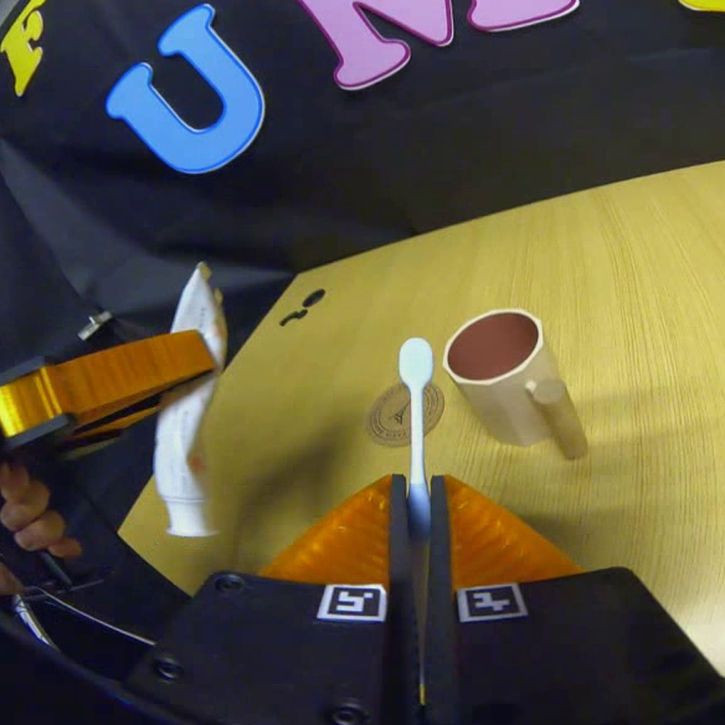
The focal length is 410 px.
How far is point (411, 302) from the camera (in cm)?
57.3
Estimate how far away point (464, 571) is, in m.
0.081
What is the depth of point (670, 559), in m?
0.164
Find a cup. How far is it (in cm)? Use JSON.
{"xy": [497, 335], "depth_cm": 31.7}
